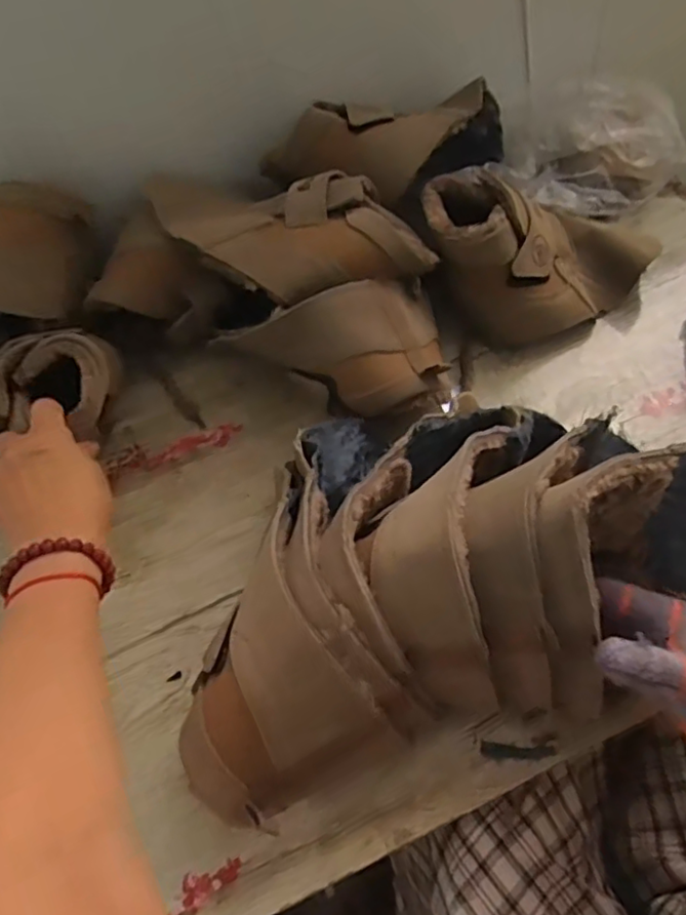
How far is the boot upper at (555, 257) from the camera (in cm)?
61.1
